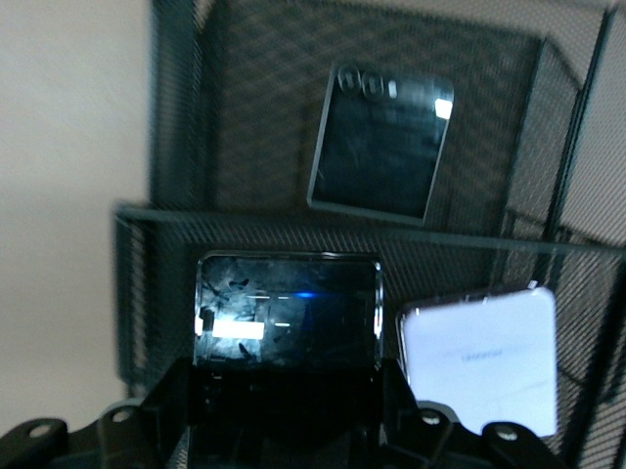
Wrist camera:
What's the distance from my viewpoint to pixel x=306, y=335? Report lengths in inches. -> 5.6 in
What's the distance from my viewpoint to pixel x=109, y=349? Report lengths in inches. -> 12.5 in
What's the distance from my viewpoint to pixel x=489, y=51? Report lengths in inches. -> 11.3 in
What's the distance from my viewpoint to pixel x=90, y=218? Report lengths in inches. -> 11.5 in
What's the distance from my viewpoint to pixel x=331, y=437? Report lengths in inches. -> 5.5 in
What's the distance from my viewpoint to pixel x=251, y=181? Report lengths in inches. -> 11.7 in
